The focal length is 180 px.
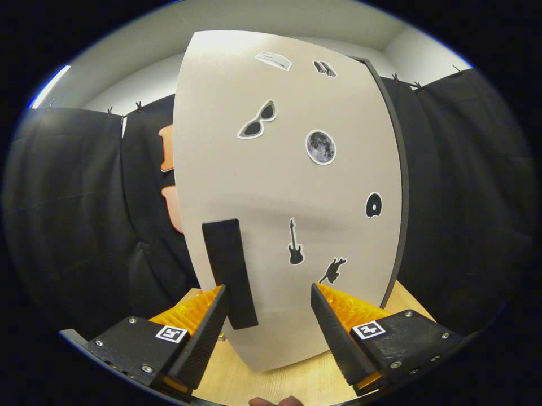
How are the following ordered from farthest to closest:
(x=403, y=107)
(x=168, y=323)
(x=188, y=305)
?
(x=403, y=107)
(x=188, y=305)
(x=168, y=323)

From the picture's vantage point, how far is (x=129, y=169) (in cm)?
78.3

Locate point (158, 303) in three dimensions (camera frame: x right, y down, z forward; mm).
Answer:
(-663, 674, 780)

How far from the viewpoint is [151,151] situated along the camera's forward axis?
79.5 cm

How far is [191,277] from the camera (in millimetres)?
887

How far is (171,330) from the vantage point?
60 millimetres

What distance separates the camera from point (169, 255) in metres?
0.874

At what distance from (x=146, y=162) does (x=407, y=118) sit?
144.6 centimetres

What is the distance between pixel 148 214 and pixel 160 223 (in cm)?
8.9

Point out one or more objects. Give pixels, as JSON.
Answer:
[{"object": "black upright bar handle", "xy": [230, 272]}, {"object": "light wooden tabletop", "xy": [289, 380]}]

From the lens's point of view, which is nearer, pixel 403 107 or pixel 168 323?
pixel 168 323

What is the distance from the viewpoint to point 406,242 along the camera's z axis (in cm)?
77.4

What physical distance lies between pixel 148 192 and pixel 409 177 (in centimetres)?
135.5

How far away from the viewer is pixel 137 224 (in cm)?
80.2

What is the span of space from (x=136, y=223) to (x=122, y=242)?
5.93 inches

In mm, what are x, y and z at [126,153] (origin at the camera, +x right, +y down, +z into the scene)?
(-813, -338, 777)

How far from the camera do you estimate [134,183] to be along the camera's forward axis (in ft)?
2.607

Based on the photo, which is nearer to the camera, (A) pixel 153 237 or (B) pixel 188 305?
(B) pixel 188 305
